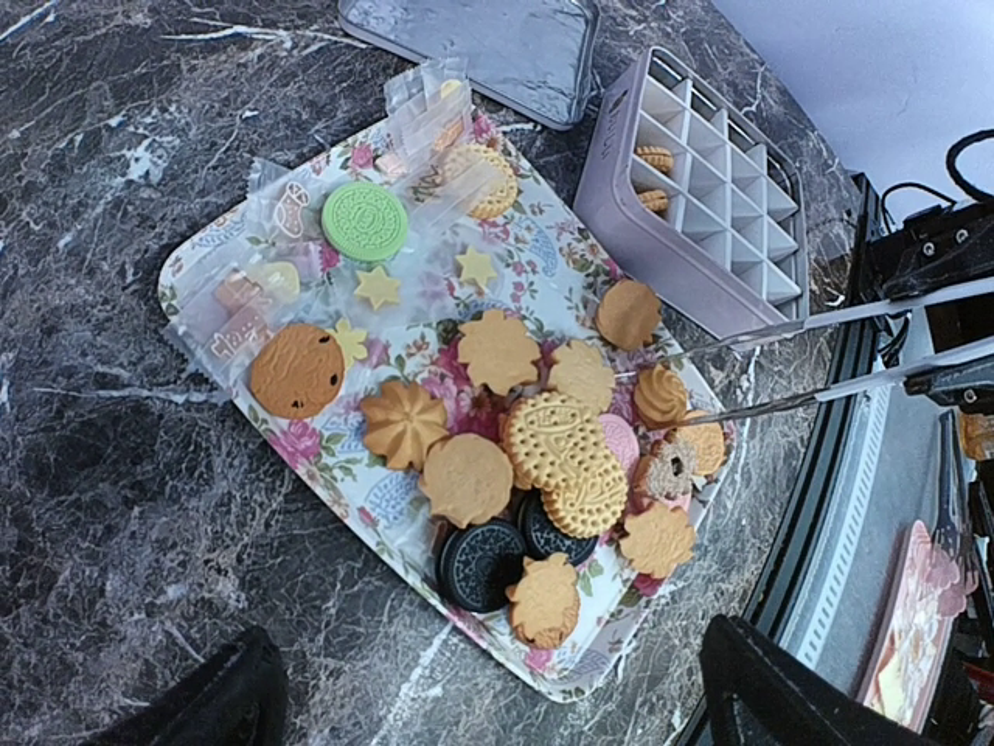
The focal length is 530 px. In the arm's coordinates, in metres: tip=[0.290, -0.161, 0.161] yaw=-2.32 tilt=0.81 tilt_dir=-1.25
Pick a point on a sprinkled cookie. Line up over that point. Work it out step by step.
Sprinkled cookie: at (298, 372)
Going straight down, the gripper lands at: (344, 580)
Offset right in the picture ≈ -0.026 m
Offset up in the picture ≈ 0.090 m
Picture right, in the arm's axes = (cos(yaw), sin(yaw)) = (cos(-2.32), sin(-2.32)) = (-0.681, -0.732)
Picture up, in the arm's axes = (-sin(yaw), cos(yaw)) = (0.732, -0.681)
Move = offset right × picture right + offset up × picture up = -0.026 × (-0.681, -0.732) + 0.090 × (0.732, -0.681) = (0.084, -0.042) m
New position = tip + move = (0.290, -0.161) + (0.084, -0.042) = (0.374, -0.203) m
Length of the move = √(0.084² + (-0.042)²) = 0.094 m
Lined up already (within 0.02 m)? 0.094 ≥ 0.02, so no
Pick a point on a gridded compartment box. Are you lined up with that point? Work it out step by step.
Gridded compartment box: at (722, 255)
Going straight down, the gripper lands at: (344, 580)
Offset right in the picture ≈ 0.216 m
Offset up in the picture ≈ 0.185 m
Picture right, in the arm's axes = (cos(yaw), sin(yaw)) = (cos(-2.32), sin(-2.32)) = (-0.681, -0.732)
Picture up, in the arm's axes = (-sin(yaw), cos(yaw)) = (0.732, -0.681)
Move = offset right × picture right + offset up × picture up = 0.216 × (-0.681, -0.732) + 0.185 × (0.732, -0.681) = (-0.012, -0.284) m
New position = tip + move = (0.290, -0.161) + (-0.012, -0.284) = (0.278, -0.445) m
Length of the move = √((-0.012)² + (-0.284)²) = 0.284 m
Lined up (within 0.02 m)? 0.284 ≥ 0.02, so no
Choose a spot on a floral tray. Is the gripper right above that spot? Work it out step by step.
Floral tray: at (553, 271)
Going straight down, the gripper lands at: (344, 580)
Offset right in the picture ≈ 0.112 m
Offset up in the picture ≈ 0.169 m
Picture right, in the arm's axes = (cos(yaw), sin(yaw)) = (cos(-2.32), sin(-2.32)) = (-0.681, -0.732)
Picture up, in the arm's axes = (-sin(yaw), cos(yaw)) = (0.732, -0.681)
Move = offset right × picture right + offset up × picture up = 0.112 × (-0.681, -0.732) + 0.169 × (0.732, -0.681) = (0.047, -0.197) m
New position = tip + move = (0.290, -0.161) + (0.047, -0.197) = (0.337, -0.358) m
Length of the move = √(0.047² + (-0.197)²) = 0.203 m
Lined up (within 0.02 m)? 0.203 ≥ 0.02, so no
